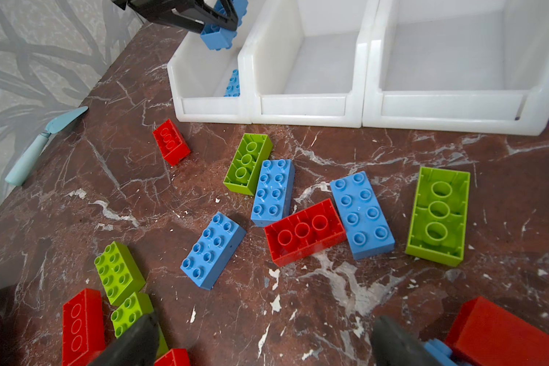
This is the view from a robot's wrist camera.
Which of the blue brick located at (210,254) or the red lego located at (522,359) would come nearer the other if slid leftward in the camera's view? the red lego
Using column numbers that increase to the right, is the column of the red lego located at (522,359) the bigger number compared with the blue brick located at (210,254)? yes
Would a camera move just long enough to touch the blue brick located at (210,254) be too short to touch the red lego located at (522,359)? no
